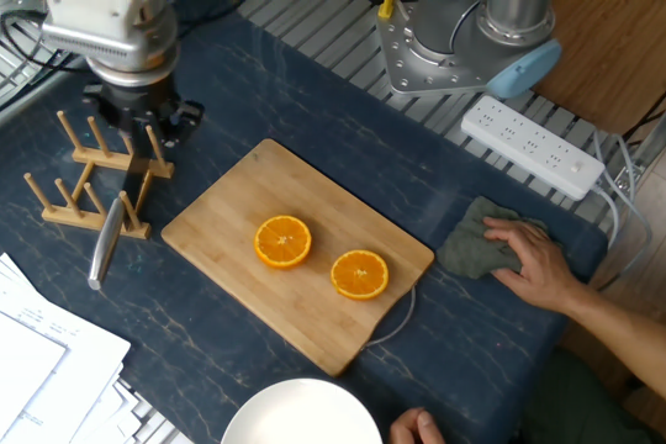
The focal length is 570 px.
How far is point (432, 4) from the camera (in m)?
0.92
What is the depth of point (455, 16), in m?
0.90
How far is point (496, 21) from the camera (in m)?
0.81
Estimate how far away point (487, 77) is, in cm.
89.1
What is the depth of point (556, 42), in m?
0.85
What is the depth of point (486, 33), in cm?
83.9
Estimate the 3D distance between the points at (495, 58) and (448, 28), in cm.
10.7
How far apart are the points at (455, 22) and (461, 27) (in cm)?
1.5
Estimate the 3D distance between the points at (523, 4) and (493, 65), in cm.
11.6
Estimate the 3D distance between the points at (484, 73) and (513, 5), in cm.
13.5
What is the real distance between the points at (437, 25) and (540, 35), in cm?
18.2
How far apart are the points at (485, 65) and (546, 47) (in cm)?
9.2
